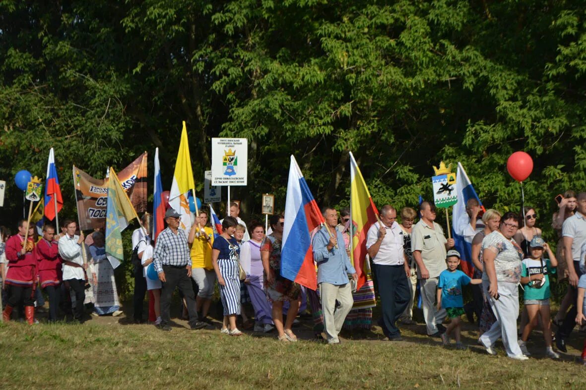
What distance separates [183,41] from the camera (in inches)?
742

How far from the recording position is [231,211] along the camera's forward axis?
1325 centimetres

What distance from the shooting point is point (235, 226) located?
36.4 ft

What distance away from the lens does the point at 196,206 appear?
11820 mm

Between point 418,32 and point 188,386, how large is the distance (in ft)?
32.9

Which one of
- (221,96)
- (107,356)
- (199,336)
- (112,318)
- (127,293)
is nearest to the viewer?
(107,356)

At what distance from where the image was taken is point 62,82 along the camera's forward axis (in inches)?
756

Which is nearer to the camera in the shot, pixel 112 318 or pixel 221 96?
pixel 112 318

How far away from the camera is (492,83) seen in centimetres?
1439

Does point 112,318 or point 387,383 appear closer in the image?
point 387,383

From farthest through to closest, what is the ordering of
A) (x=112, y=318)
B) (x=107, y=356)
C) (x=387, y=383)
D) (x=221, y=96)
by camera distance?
1. (x=221, y=96)
2. (x=112, y=318)
3. (x=107, y=356)
4. (x=387, y=383)

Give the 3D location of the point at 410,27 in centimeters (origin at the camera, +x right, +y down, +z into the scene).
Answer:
(239, -340, 1552)

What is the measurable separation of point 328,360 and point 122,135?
39.5 feet

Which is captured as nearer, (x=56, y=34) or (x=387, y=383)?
(x=387, y=383)

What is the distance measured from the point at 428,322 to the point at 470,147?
547 cm

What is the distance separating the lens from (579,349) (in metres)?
9.48

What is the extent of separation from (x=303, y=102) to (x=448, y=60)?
118 inches

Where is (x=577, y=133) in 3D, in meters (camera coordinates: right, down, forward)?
(5.03, -1.09, 13.54)

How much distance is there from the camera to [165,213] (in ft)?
39.7

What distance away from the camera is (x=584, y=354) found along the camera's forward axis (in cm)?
829

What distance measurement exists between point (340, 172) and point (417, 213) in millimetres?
2511

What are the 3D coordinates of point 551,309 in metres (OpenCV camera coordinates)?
(4.26, 1.89, 12.63)

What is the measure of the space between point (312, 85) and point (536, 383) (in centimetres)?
970
